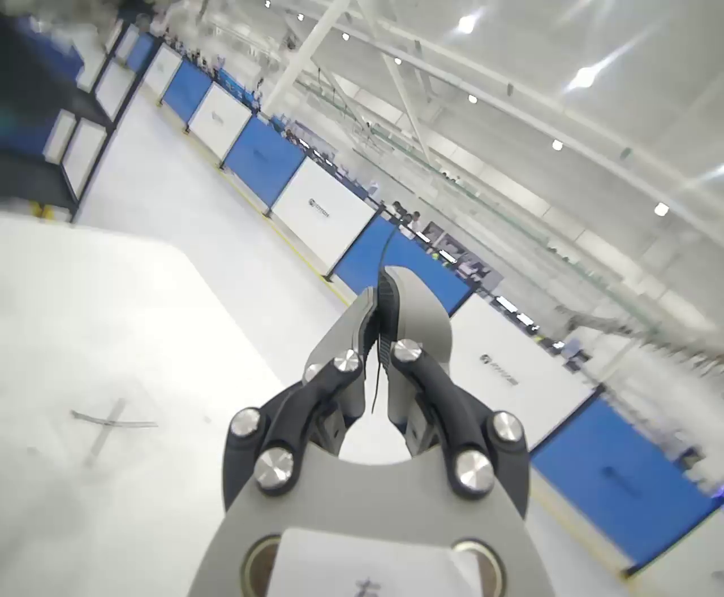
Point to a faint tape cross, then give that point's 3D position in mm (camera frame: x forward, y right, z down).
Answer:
[107,425], at (315, -345, 175)

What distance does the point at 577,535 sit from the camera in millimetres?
2264

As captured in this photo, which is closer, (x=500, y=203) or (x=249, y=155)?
(x=249, y=155)

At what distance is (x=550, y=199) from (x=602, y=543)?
4550 millimetres

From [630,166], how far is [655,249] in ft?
5.020

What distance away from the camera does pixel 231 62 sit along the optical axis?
467.4cm

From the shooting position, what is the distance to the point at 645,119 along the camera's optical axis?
2844 millimetres

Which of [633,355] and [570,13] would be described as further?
[633,355]

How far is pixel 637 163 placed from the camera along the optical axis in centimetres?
306.9

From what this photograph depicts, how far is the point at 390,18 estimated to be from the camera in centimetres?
387.8

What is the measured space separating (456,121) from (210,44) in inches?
195.78

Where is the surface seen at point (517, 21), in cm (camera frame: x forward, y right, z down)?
(302.4, 172.1, -323.7)

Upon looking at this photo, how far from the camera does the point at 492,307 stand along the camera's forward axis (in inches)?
107.86

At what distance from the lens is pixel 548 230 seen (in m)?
4.797

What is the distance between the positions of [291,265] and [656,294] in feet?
18.021

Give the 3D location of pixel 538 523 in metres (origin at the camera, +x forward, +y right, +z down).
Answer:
(2.063, 1.321, 1.877)

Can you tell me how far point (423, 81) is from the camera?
458.0 cm

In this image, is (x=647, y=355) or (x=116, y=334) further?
(x=647, y=355)
